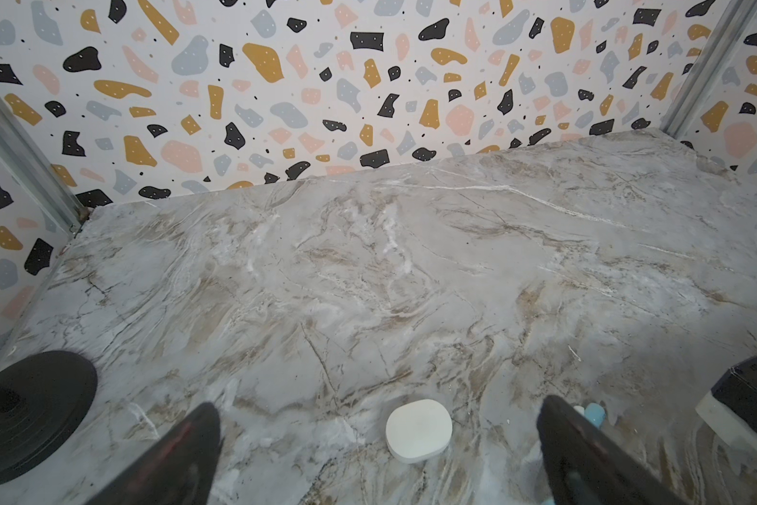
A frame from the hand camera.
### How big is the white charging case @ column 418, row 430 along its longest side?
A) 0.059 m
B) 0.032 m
A) 0.059 m

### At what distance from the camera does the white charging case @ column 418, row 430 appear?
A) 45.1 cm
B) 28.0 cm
B) 28.0 cm

